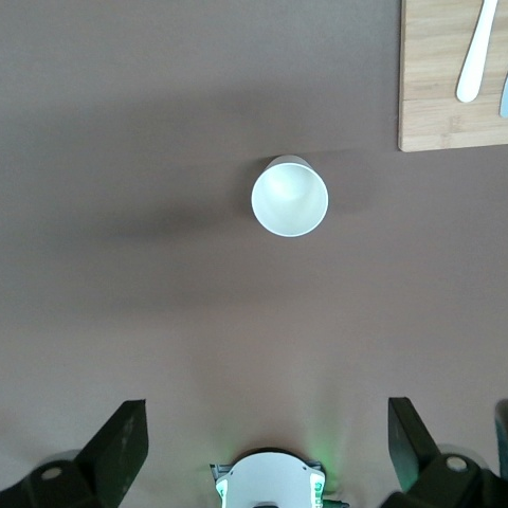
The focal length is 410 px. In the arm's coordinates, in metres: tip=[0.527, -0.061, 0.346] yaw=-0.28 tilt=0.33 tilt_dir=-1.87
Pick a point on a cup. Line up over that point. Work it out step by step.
Cup: at (290, 200)
Spot straight below the gripper: (282, 178)
Offset right in the image: about 0.009 m
Offset up in the image: about -0.025 m
Image right, in the arm's axes = (cos(yaw), sin(yaw)) = (cos(-0.28), sin(-0.28)) = (0.961, -0.276)
Image up, in the arm's axes = (-sin(yaw), cos(yaw)) = (0.276, 0.961)
Move = offset right * image right + offset up * image up = 0.009 * (0.961, -0.276) + (-0.025) * (0.276, 0.961) = (0.002, -0.027) m
Goal = tip + move = (0.527, -0.061) + (0.002, -0.027) = (0.529, -0.088) m
Distance to move = sqrt(0.002^2 + (-0.027)^2) = 0.027 m
Lined up already (within 0.02 m)? 0.027 >= 0.02, so no
